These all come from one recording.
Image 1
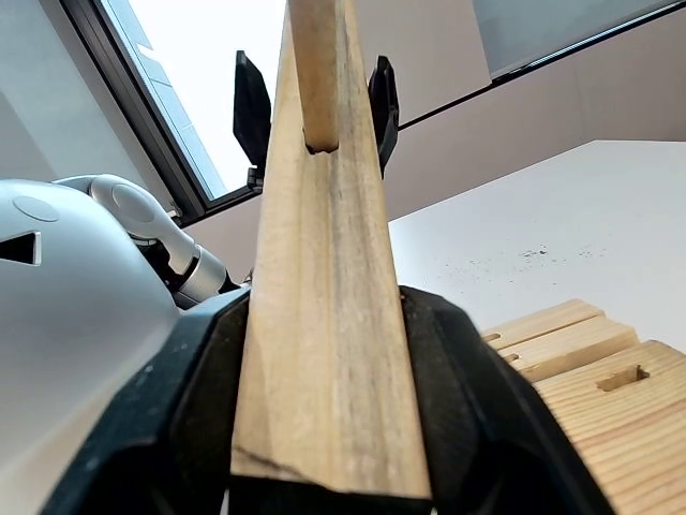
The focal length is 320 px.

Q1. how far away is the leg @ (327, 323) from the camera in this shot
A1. 7.8 centimetres

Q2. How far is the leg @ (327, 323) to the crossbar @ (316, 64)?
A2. 7.5 centimetres

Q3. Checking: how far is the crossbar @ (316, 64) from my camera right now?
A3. 9.5 centimetres

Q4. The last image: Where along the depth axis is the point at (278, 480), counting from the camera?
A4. 6.3 centimetres

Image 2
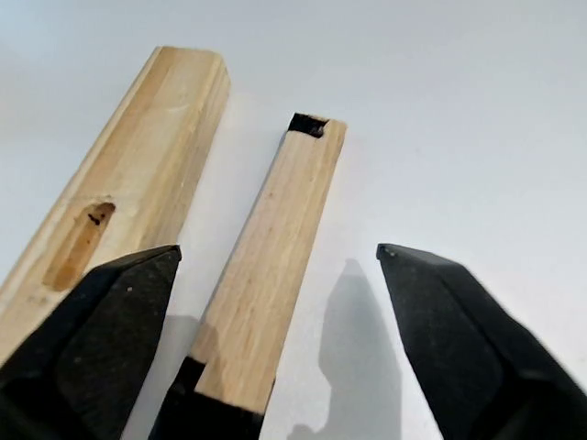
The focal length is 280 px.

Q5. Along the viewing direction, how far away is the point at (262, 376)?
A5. 8.4 centimetres

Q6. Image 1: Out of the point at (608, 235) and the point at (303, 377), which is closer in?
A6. The point at (303, 377)

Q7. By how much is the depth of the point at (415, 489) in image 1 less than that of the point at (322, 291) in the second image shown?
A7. 5.3 centimetres

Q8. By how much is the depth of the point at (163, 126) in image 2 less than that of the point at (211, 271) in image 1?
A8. 24.4 centimetres

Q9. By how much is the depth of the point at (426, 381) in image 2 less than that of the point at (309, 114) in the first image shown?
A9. 3.3 centimetres

